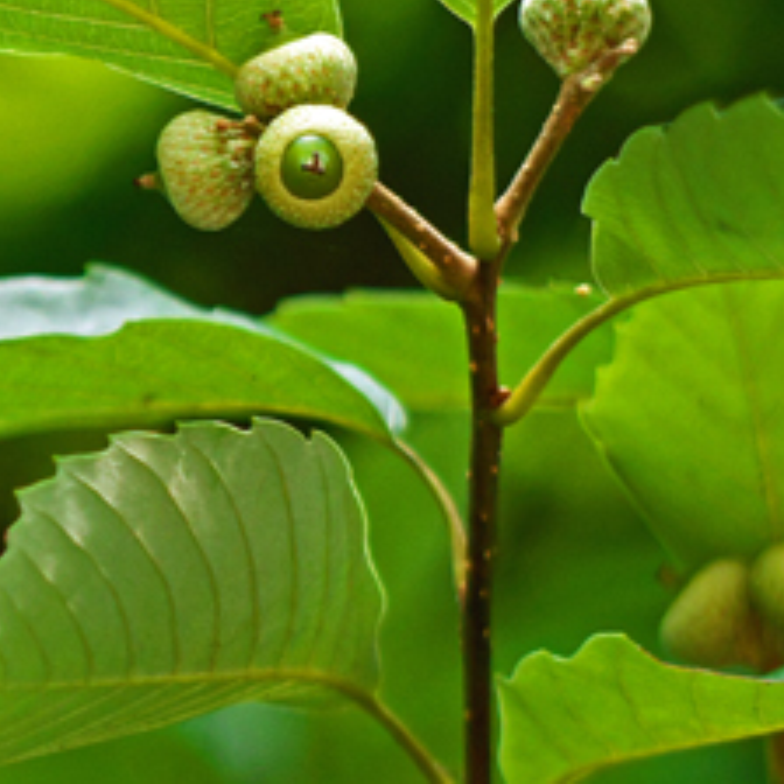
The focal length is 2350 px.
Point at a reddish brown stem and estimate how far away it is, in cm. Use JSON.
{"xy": [558, 134], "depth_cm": 26.2}
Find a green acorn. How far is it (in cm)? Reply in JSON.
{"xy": [582, 15], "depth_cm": 27.2}
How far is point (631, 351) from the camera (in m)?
0.30
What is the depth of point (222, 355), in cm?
27.5
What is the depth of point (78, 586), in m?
0.25
